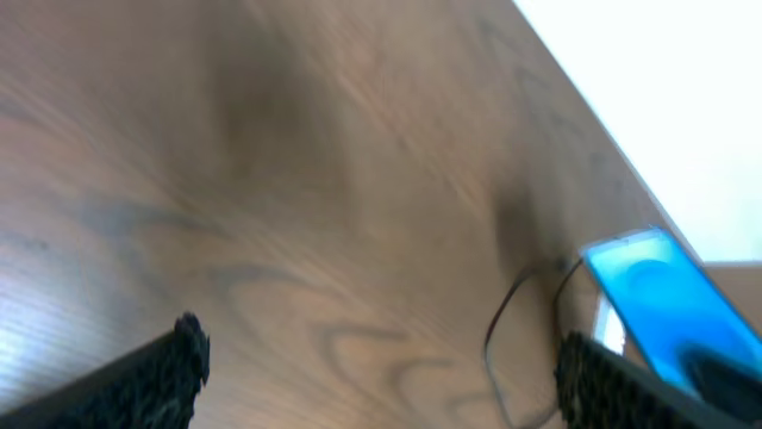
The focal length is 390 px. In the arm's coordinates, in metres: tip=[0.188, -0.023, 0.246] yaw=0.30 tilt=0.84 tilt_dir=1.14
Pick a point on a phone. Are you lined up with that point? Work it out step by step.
Phone: pixel (681, 319)
Spot straight below the gripper: (184, 291)
Offset right in the image ≈ 0.289 m
Offset up in the image ≈ -0.017 m
Image right, in the arm's axes = (cos(yaw), sin(yaw)) = (cos(0.30), sin(0.30)) = (0.955, 0.296)
Image up, in the arm's axes = (-sin(yaw), cos(yaw)) = (-0.296, 0.955)
Move = offset right × image right + offset up × image up = 0.289 × (0.955, 0.296) + (-0.017) × (-0.296, 0.955) = (0.281, 0.069) m
Target = tip + move = (0.188, -0.023) + (0.281, 0.069) = (0.469, 0.046) m
Distance to move = √(0.281² + 0.069²) = 0.289 m
Lined up (within 0.02 m)? 0.289 ≥ 0.02, so no
